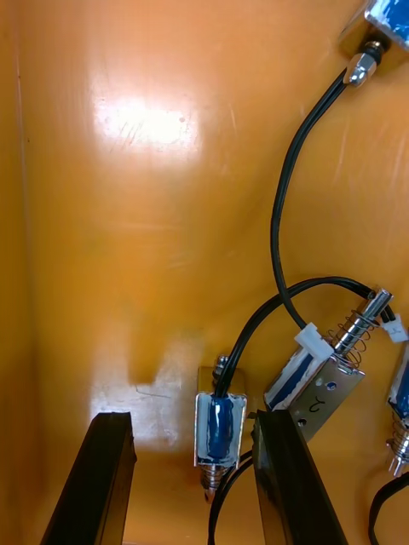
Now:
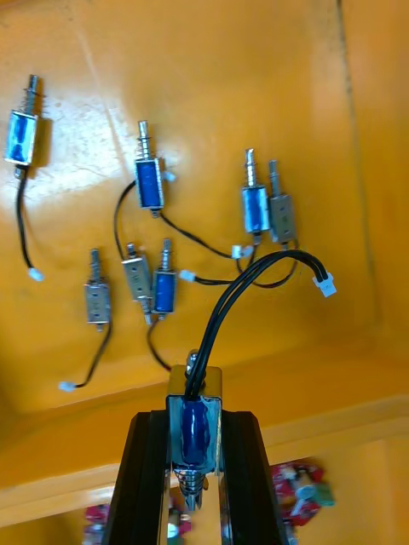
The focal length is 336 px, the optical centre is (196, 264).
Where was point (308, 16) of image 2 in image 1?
out of view
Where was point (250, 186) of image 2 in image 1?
out of view
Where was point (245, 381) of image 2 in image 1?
out of view
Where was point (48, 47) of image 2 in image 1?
out of view
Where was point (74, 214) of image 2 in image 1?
[389, 215]
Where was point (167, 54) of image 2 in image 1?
out of view
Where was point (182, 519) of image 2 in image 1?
out of view
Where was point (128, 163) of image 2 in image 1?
out of view
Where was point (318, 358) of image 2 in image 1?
out of view
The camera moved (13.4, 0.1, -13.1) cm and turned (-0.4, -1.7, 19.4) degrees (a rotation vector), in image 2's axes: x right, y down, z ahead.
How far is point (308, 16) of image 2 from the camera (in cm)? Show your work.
Same point in image 1: out of view, so can't triangulate
Depth by eye ≈ 19.8 cm
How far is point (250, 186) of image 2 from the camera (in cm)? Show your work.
Same point in image 1: out of view, so can't triangulate
Depth by eye ≈ 21.2 cm
